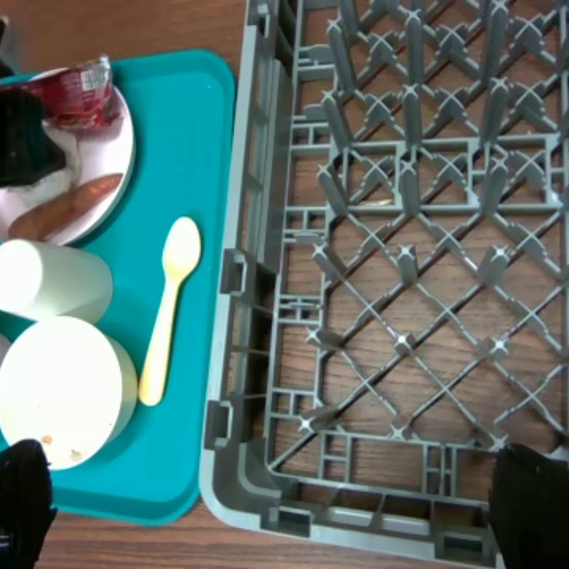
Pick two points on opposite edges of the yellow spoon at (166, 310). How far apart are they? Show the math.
Actual size ~ 15.8 cm
Opposite edges: (142, 402), (190, 220)
Apparent size = sqrt((190 - 142)**2 + (402 - 220)**2) = 188 px
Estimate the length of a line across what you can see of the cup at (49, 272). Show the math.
Actual size ~ 5.9 cm
Opposite edges: (42, 318), (54, 245)
Apparent size = sqrt((54 - 42)**2 + (318 - 245)**2) = 74 px
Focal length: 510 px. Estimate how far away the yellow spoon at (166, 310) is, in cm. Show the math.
Distance from the camera = focal length * actual size / apparent size = 510 * 15.8 / 188 = 42.9 cm
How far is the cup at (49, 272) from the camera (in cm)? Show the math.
Distance from the camera = focal length * actual size / apparent size = 510 * 5.9 / 74 = 40.7 cm
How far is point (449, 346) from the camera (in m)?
0.369
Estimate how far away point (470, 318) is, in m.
0.368
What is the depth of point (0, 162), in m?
0.384
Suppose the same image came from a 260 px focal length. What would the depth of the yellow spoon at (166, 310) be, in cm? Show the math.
Distance from the camera = focal length * actual size / apparent size = 260 * 15.8 / 188 = 21.9 cm
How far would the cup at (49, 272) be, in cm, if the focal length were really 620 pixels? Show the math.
Distance from the camera = focal length * actual size / apparent size = 620 * 5.9 / 74 = 49.4 cm
